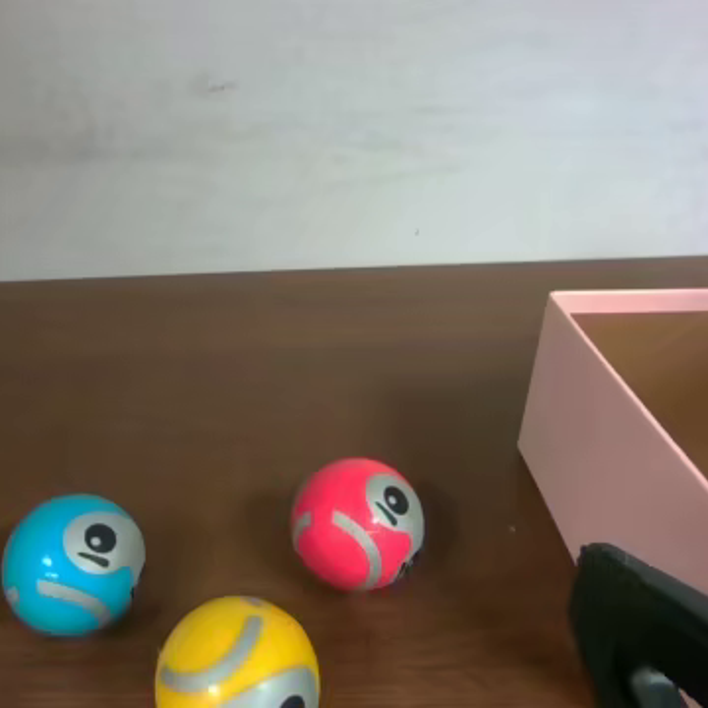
To set a cup down right next to the yellow ball at (238, 661), which side of the image should it go on, right or left?
Options: right | left

left

If a robot that mixes up left and right were told to grab the one on the left in this view, which of the yellow ball at (238, 661) or the blue ball at (71, 563) would it grab?
Options: the yellow ball | the blue ball

the yellow ball

What sign is the blue ball at (71, 563)'s horizontal offset from centre if rightward counts as positive, positive or negative?
Options: positive | negative

negative

